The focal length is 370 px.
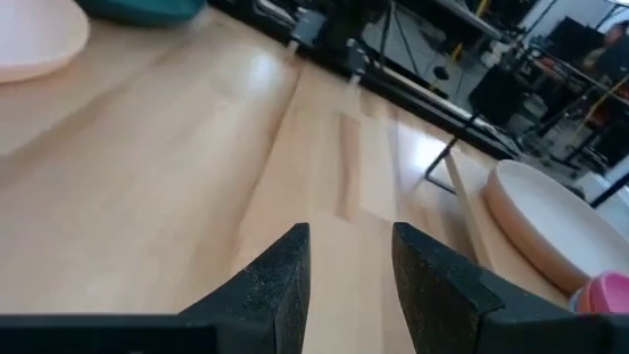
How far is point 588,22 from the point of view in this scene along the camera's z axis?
12.825 feet

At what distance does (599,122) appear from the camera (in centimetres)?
336.0

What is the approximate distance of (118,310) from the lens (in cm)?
17.8

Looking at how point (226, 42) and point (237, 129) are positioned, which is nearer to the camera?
point (237, 129)

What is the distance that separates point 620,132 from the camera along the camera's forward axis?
3.299m

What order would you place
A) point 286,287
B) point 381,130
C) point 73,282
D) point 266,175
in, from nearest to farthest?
point 286,287 < point 73,282 < point 266,175 < point 381,130

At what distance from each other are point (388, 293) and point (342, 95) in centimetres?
31.8

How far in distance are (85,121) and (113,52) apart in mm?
109

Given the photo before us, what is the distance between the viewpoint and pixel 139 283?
19.2cm

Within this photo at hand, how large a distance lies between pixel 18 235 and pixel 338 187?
0.765 ft

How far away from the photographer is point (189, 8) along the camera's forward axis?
43.7 centimetres

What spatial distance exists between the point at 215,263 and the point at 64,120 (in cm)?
14.4

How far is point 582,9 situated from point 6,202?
518.5cm

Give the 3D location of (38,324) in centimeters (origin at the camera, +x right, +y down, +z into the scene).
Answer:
(-2.7, 1.4, 3.6)

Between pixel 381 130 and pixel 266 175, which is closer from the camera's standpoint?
pixel 266 175

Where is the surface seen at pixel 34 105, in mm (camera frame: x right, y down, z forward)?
(-187, -48, 247)

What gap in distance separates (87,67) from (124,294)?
0.681 feet

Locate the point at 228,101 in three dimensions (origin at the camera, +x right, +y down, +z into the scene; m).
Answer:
(-0.085, -0.074, 0.364)

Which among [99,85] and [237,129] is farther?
[237,129]

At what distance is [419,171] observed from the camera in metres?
0.453

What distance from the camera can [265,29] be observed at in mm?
541

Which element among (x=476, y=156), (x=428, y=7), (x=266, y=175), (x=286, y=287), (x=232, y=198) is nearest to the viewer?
(x=286, y=287)

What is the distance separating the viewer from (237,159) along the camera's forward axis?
30.3 cm
